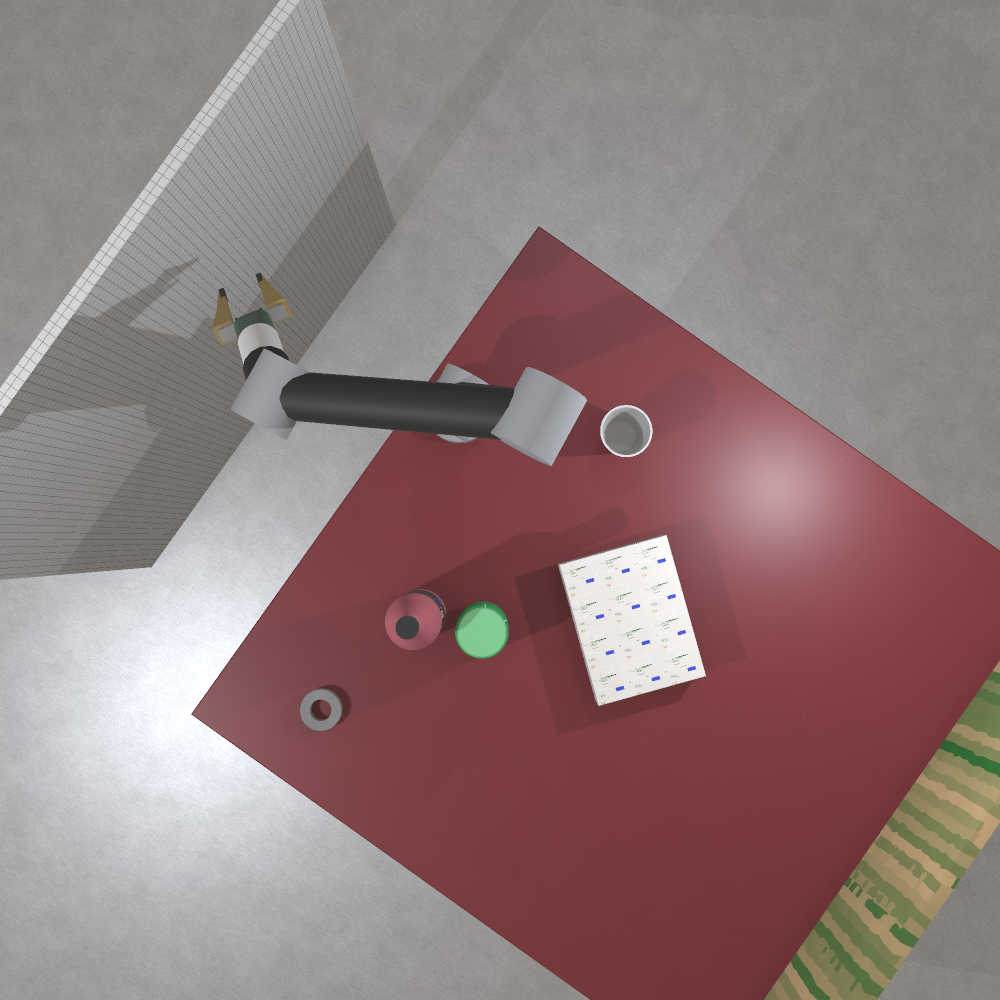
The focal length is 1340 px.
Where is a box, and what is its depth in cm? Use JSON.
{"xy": [631, 620], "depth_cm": 193.6}
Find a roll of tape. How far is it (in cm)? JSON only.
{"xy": [309, 715], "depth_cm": 197.7}
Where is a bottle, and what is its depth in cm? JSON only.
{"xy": [415, 619], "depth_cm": 170.1}
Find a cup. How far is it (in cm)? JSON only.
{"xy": [626, 431], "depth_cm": 200.4}
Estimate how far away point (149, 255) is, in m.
1.738
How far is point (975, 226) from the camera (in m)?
2.943
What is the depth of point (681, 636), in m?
1.935
